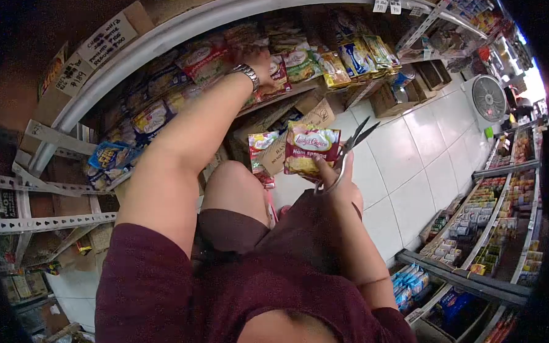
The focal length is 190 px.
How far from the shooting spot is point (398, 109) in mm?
974

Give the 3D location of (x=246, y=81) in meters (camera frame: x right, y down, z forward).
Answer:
(-0.047, -0.157, 0.299)

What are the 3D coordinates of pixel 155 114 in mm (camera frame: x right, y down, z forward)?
(-294, -142, 383)

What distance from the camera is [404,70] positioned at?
757mm

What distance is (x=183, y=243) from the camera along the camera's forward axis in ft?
0.634

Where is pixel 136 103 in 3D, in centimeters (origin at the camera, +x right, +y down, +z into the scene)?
(-34.1, -17.1, 35.1)

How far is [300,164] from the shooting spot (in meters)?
0.386

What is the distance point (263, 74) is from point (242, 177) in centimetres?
26.7

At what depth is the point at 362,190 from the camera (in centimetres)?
100.4

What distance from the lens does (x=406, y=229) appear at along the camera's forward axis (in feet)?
3.055

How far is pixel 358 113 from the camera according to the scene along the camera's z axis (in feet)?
3.298

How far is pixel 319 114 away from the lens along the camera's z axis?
589 millimetres

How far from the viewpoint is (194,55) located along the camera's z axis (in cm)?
34.9
